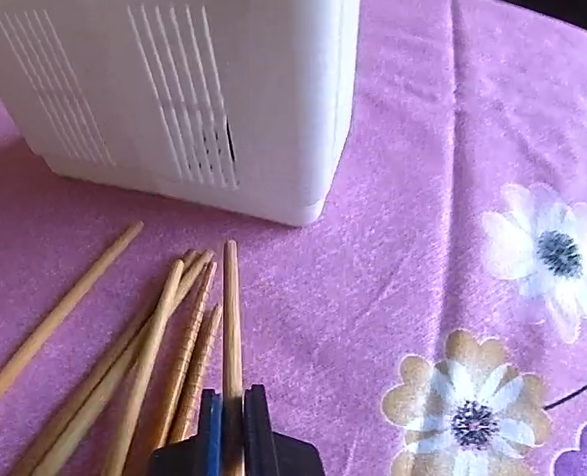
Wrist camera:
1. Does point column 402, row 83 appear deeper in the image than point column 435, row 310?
Yep.
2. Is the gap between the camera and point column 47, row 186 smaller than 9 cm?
Nope.
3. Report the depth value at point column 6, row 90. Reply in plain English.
Close to 15.9 cm.
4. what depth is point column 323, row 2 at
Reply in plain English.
10.6 cm or so.
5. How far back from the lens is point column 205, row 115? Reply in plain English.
Maybe 14.5 cm.
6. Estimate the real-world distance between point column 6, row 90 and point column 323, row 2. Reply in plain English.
The distance is about 13.0 cm.
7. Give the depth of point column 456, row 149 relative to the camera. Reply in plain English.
The camera is 21.4 cm from point column 456, row 149.
